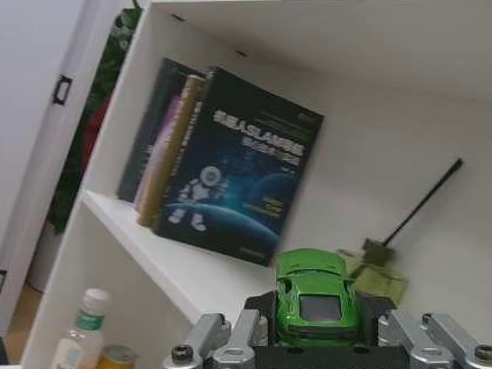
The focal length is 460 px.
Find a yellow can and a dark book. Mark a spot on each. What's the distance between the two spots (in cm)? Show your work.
Yellow can: pixel (116, 364), depth ≈ 23.3 cm
Dark book: pixel (247, 144), depth ≈ 21.6 cm
Difference in the image plane ≈ 13.1 cm
Depth difference = 23.3 - 21.6 = 1.7 cm
Straight-line distance = sqrt(difference in the image plane^2 + depth difference^2) = sqrt(13.1^2 + 1.7^2) = 13.2 cm
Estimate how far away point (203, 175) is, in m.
0.21
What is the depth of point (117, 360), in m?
0.23
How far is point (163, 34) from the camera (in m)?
0.24
